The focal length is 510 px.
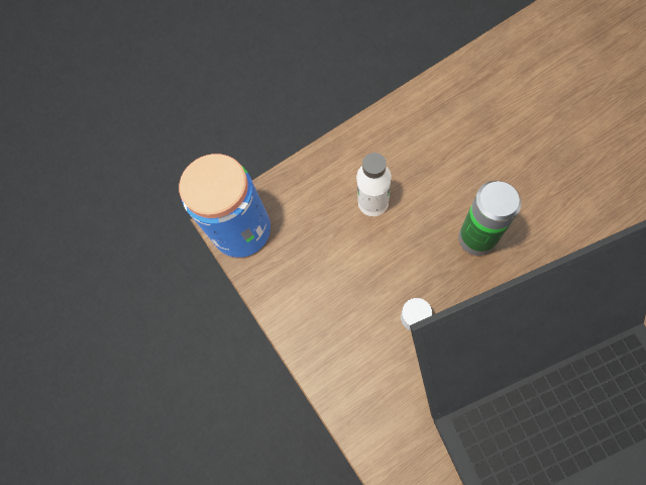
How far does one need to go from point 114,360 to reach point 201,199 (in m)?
0.912

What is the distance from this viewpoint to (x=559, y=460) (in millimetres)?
598

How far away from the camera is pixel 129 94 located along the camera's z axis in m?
1.636

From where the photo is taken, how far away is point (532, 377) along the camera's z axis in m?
0.634

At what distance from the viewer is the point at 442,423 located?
62.4cm

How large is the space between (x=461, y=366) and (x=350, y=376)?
15.7cm

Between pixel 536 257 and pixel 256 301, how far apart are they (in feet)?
1.293

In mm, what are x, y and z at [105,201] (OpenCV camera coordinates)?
(-631, -119, 1508)

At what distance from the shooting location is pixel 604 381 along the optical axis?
0.624m

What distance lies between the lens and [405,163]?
0.767 meters

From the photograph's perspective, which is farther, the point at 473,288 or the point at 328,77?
the point at 328,77

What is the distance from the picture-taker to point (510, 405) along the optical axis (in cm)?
62.4

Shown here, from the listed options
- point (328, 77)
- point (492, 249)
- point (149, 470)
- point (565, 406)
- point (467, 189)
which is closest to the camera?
point (565, 406)

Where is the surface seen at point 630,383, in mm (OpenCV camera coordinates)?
(383, 175, 620)

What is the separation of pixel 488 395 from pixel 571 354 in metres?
0.120

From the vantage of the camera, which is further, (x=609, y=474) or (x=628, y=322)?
(x=628, y=322)

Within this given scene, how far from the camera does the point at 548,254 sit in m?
0.699

